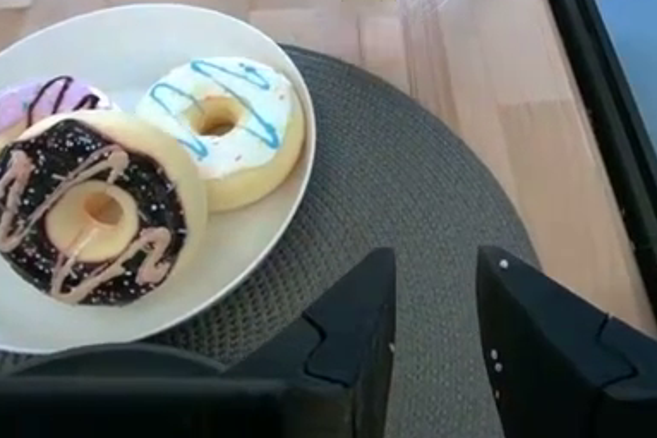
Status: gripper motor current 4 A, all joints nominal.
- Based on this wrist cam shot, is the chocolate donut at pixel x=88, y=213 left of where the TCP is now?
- yep
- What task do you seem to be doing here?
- I seem to be handling donuts on a plate, perhaps about to pick one up or having just put one down.
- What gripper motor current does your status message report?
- 4 A
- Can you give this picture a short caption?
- Decorated donuts beside a robot gripper
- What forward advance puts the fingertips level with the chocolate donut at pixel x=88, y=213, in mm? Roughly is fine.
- 106 millimetres
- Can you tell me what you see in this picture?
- My open black gripper is over a round dark grey mat on a wooden table, next to a white plate holding three decorated donuts.
